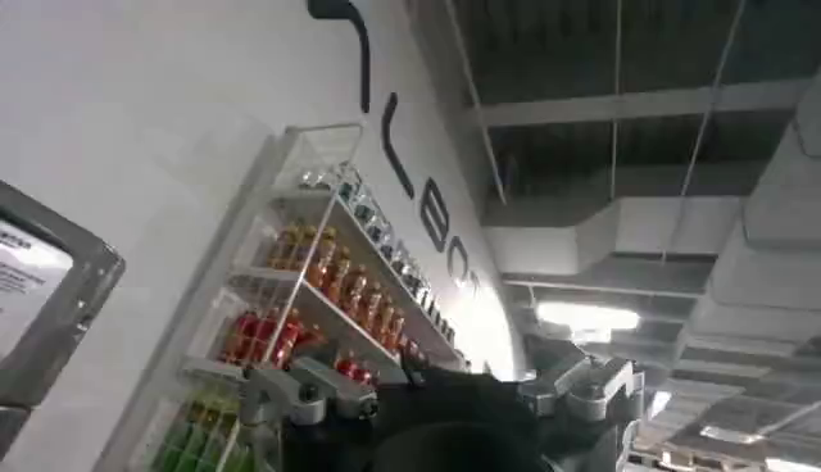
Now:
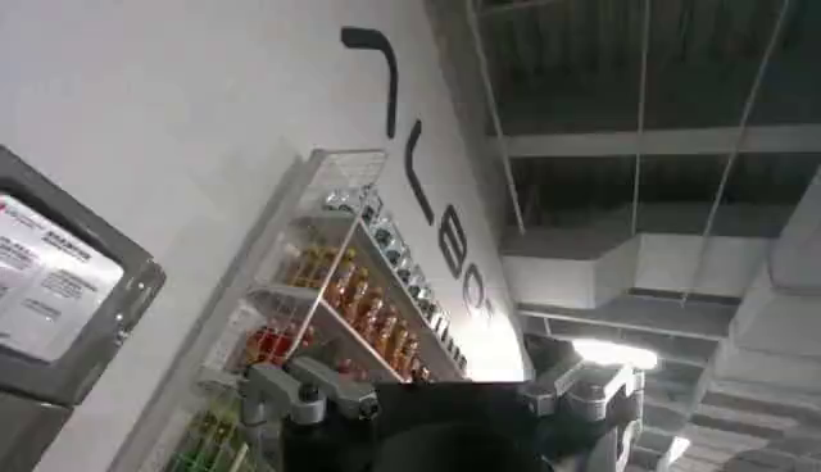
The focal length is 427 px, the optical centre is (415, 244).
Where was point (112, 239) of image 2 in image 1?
[55, 226]
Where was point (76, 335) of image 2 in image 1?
[26, 332]
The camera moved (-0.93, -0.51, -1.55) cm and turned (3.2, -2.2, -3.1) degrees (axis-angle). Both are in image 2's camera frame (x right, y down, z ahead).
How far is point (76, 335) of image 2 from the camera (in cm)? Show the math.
In image 1: (26, 332)
Lens distortion: small
Without the rotation = (26, 332) rotated by (-3.2, 2.2, 3.1) degrees = (46, 333)
Shift in x = 46 − 76 = -30 px
Pixels from centre = 46 − 415 = -369 px
Depth = (focal length × move right − pixels from centre × move ahead) / shift = (427 × (-0.93) − (-369) × (-1.55)) / (-30) = (-397.11 − 571.95) / (-30) = -969.06 / (-30) = 32.3 cm
